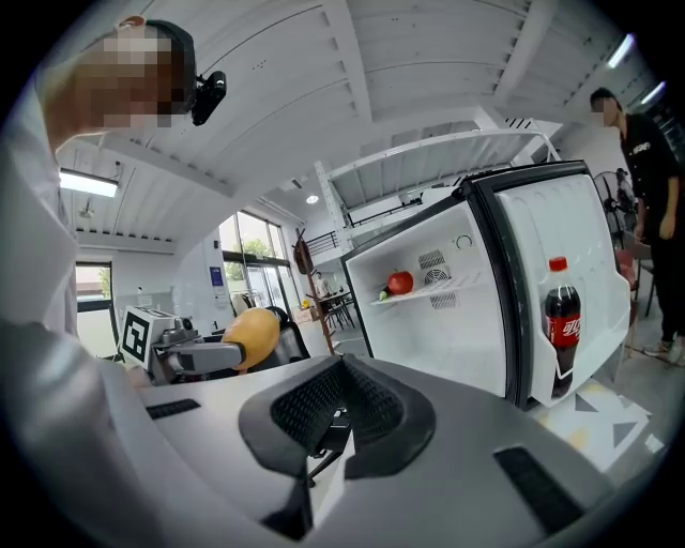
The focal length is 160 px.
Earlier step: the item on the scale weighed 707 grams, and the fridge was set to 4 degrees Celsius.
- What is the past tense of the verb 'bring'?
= The past tense of 'bring' is 'brought'.
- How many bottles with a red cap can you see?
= One bottle
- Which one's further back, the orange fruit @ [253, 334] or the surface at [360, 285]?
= surface at [360, 285]
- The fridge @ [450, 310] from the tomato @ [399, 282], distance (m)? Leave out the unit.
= 0.21
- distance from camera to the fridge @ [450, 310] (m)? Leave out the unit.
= 0.48
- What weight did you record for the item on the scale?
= The recorded weight was 707 grams.
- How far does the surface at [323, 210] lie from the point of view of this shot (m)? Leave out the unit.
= 6.56
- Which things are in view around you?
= I can see an open fridge, a bottle of dark soda, a round red item, a yellow-orange fruit, a black-and-white square marker and two people.
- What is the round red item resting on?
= A fridge shelf
